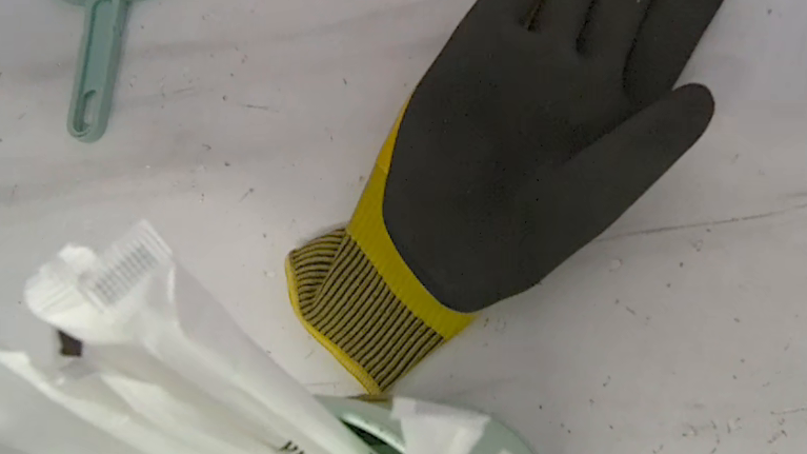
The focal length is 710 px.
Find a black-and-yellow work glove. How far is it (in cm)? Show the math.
Pixel: (544, 123)
Endpoints: (428, 71), (621, 214)
Apparent size = sqrt((621 - 428)**2 + (214 - 71)**2) = 240 px
Physical size ~ 10.5 cm
Depth = focal length * physical size / apparent size = 710 * 10.5 / 240 = 31.1 cm
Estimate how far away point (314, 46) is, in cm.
36.6
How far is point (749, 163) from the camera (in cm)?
29.4
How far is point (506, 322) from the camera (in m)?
0.31
